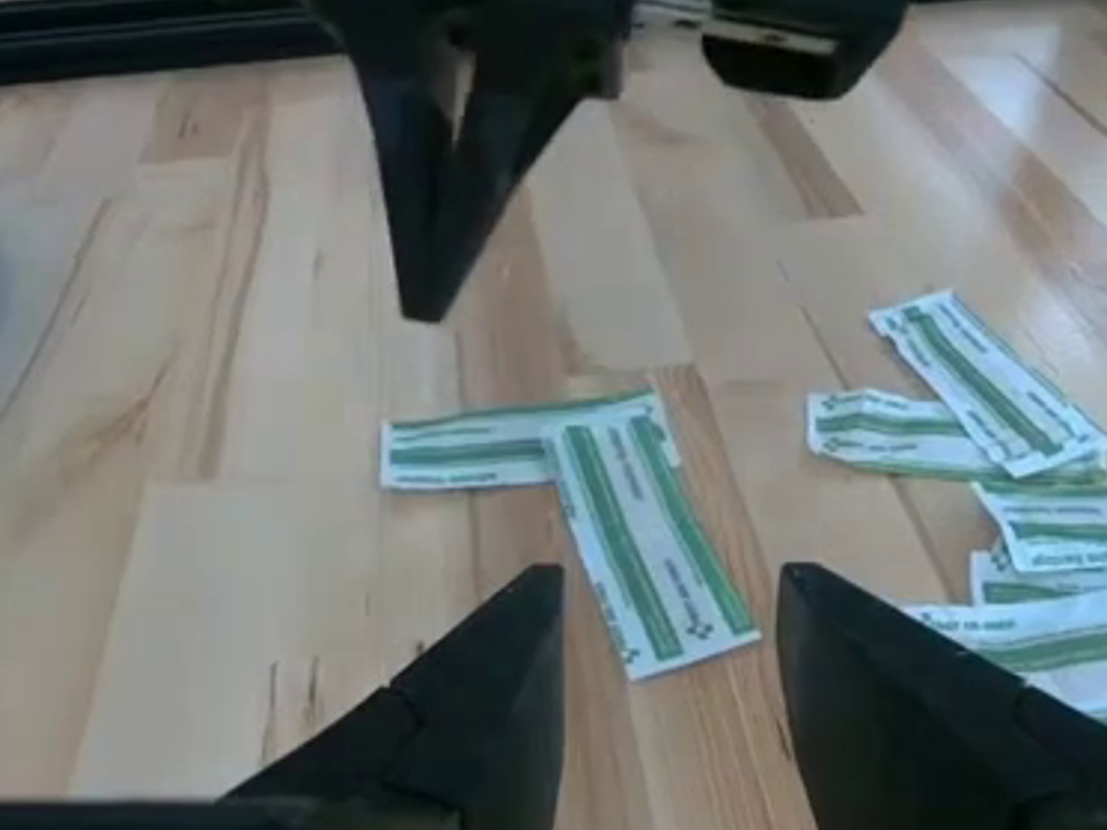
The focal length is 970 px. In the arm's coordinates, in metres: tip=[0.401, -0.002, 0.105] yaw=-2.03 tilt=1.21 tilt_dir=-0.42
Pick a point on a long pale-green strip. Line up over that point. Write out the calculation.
Long pale-green strip: at (620, 545)
Where the gripper would land: below the picture
Gap right in the picture ≈ -0.012 m
Gap up in the picture ≈ 0.113 m
Picture right, in the arm's axes = (cos(yaw), sin(yaw)) = (cos(-2.03), sin(-2.03)) = (-0.443, -0.896)
Picture up, in the arm's axes = (-sin(yaw), cos(yaw)) = (0.896, -0.443)
Move = gap right · picture right + gap up · picture up = -0.012 · (-0.443, -0.896) + 0.113 · (0.896, -0.443) = (0.107, -0.039) m
Goal = tip + move = (0.401, -0.002) + (0.107, -0.039) = (0.508, -0.041) m
Distance to move = √(0.107² + (-0.039)²) = 0.114 m
Lined up to begin with (within 0.02 m)? 0.114 ≥ 0.02, so no
